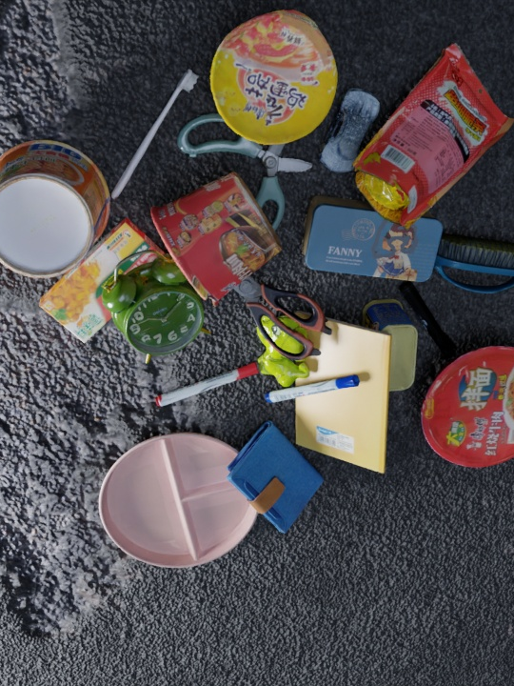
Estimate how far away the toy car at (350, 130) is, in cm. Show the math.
Opposite edges: (366, 92), (332, 171)
Actual size parallel to the image plane ≈ 10.6 cm
Apparent size = sqrt((366 - 332)^2 + (171 - 92)^2) = 86 px
Focal length ≈ 870 px
Distance = focal length * actual size / apparent size = 870 * 10.6 / 86 = 107.2 cm
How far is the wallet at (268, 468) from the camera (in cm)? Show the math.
Opposite edges: (243, 446), (303, 509)
Actual size parallel to the image plane ≈ 12.3 cm
Apparent size = sqrt((303 - 243)^2 + (509 - 446)^2) = 87 px
Distance = focal length * actual size / apparent size = 870 * 12.3 / 87 = 123.0 cm
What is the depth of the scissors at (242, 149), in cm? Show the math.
Opposite edges: (177, 136), (284, 203)
Actual size parallel to the image plane ≈ 15.6 cm
Apparent size = sqrt((284 - 177)^2 + (203 - 136)^2) = 126 px
Distance = focal length * actual size / apparent size = 870 * 15.6 / 126 = 107.7 cm
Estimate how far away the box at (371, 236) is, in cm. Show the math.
Opposite edges: (305, 230), (438, 248)
Actual size parallel to the image plane ≈ 17.2 cm
Apparent size = sqrt((438 - 305)^2 + (248 - 230)^2) = 134 px
Distance = focal length * actual size / apparent size = 870 * 17.2 / 134 = 111.7 cm
